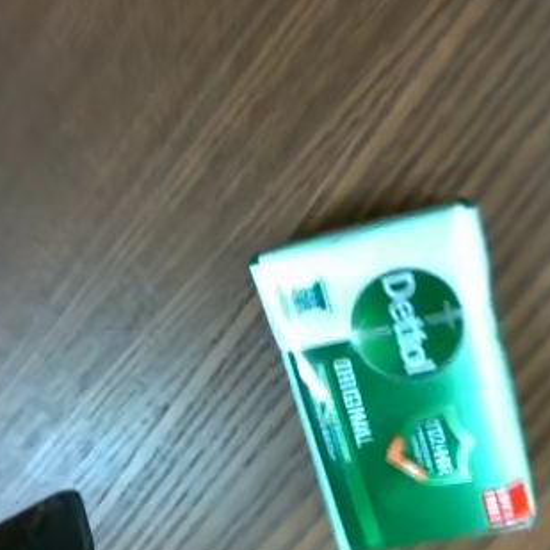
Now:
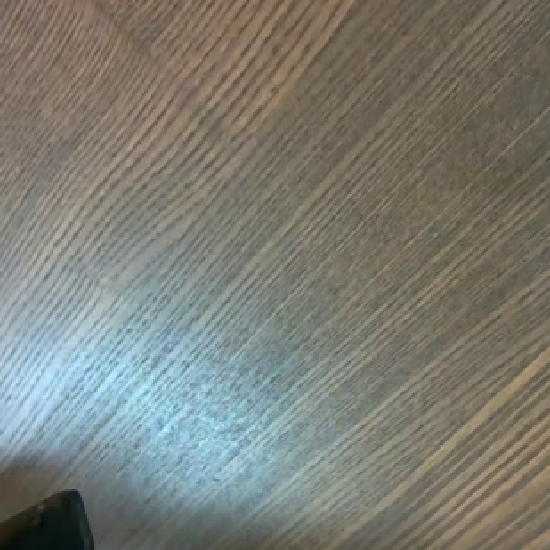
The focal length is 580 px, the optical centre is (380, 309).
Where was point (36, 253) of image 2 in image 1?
out of view
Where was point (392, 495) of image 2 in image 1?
out of view
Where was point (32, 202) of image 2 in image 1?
out of view
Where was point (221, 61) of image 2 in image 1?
out of view
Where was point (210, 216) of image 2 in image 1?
out of view
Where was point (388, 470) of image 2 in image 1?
hidden
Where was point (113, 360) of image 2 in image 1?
out of view
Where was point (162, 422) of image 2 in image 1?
out of view
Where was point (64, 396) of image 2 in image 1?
out of view
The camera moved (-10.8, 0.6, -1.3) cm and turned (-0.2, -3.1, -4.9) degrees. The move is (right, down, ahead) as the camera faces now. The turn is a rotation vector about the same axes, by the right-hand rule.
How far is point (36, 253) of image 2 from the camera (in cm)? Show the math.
Match in image 1: out of view, so can't triangulate
Estimated depth ≈ 21.6 cm
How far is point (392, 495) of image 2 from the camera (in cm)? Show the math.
Match in image 1: out of view, so can't triangulate
Estimated depth ≈ 21.6 cm
